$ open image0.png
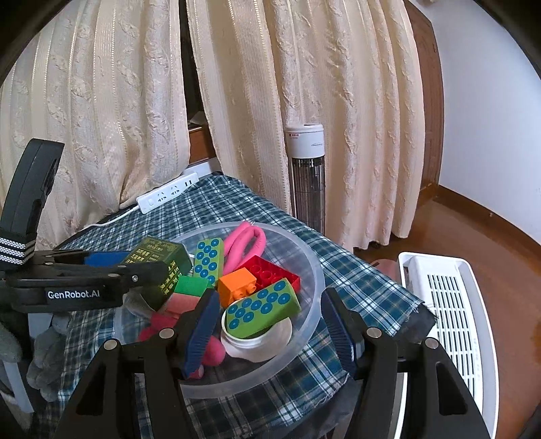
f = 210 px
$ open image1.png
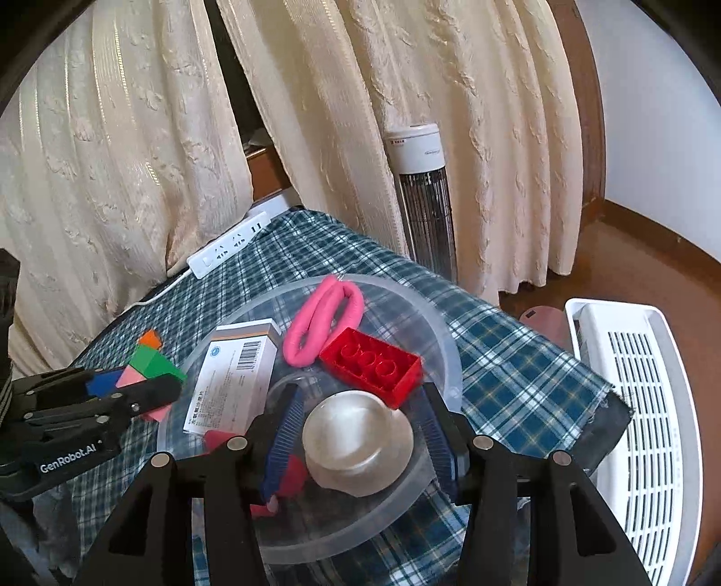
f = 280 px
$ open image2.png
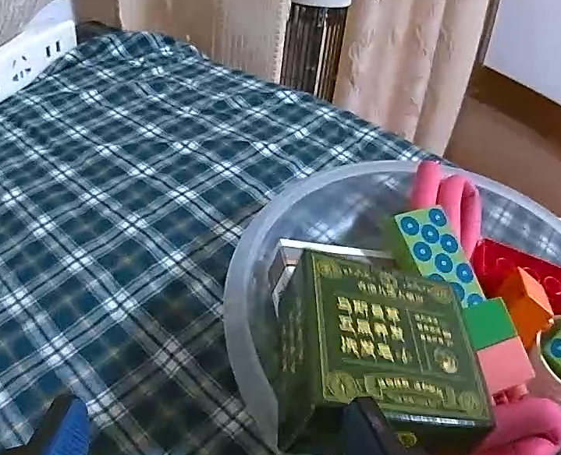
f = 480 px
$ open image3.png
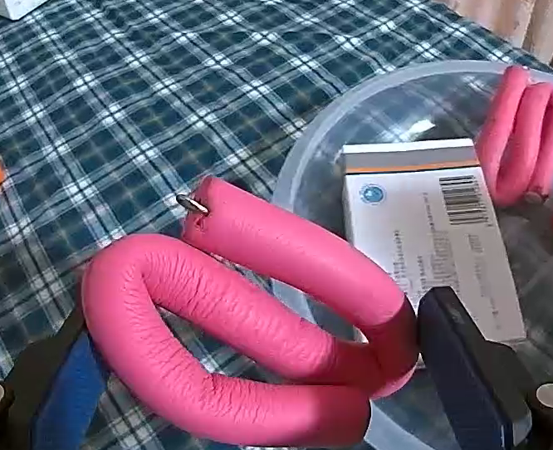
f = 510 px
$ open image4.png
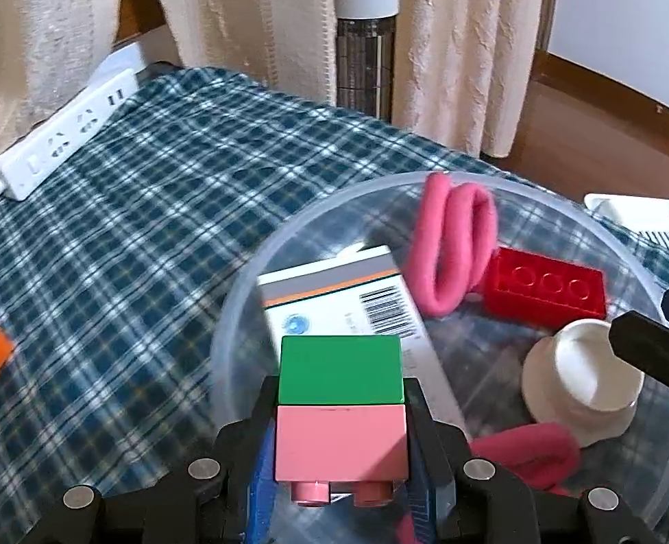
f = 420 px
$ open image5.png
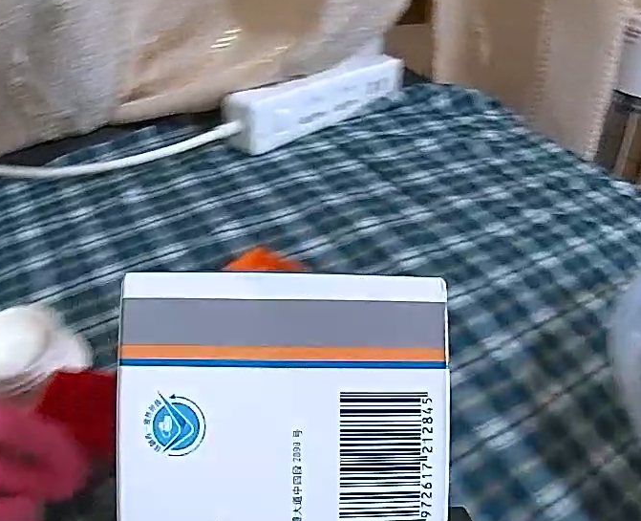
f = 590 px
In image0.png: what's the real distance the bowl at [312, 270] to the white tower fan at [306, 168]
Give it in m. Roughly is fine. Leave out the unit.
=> 0.49
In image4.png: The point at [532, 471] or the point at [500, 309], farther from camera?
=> point at [500, 309]
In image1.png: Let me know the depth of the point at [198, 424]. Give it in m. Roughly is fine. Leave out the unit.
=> 0.17
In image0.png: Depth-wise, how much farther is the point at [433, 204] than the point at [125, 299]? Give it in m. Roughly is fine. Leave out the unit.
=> 1.50
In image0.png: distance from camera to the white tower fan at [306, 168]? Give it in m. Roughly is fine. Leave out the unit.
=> 0.62
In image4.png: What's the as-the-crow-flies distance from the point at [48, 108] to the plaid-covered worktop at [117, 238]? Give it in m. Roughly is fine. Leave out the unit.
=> 0.18
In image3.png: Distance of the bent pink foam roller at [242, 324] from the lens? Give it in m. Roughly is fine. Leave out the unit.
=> 0.11
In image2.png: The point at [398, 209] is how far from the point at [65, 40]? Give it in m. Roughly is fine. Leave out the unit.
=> 0.35
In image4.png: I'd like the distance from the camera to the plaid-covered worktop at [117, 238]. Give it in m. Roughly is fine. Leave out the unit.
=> 0.27
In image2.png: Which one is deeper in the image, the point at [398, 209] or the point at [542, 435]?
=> point at [398, 209]
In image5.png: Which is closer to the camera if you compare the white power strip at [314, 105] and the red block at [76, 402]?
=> red block
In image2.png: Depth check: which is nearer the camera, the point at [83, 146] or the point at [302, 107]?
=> point at [83, 146]
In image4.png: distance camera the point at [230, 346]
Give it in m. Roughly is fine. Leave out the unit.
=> 0.17
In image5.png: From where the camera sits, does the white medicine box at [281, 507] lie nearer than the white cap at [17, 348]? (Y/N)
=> Y
